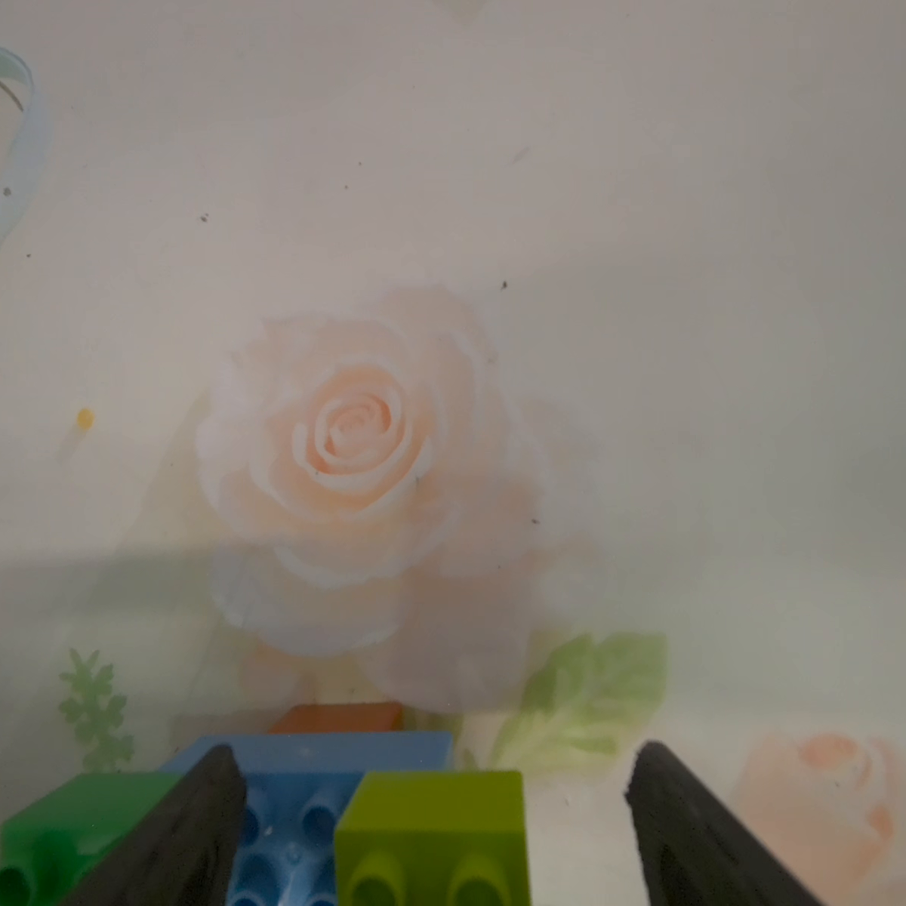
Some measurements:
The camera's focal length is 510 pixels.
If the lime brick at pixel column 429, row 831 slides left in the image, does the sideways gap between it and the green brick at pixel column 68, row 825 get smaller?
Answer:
yes
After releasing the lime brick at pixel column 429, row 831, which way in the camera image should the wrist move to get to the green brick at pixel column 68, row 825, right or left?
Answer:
left
